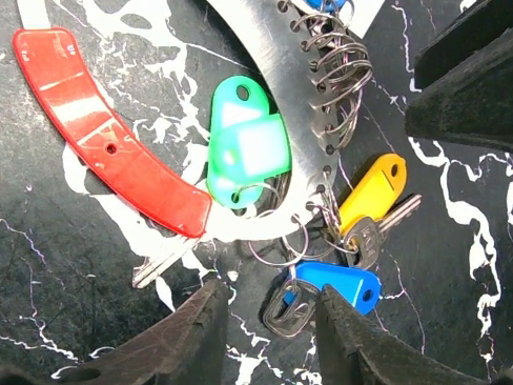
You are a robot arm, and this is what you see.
An arm moving in from the image's left side grabs the first object it reaches horizontally. Which is it, the small blue-tagged key at <354, 281> or the green-tagged key at <240, 104>?

The green-tagged key

Looking from the camera, where would a wedge on the green-tagged key at <240, 104> stop it from drifting sideways into the small blue-tagged key at <354, 281>, right or left?

Right

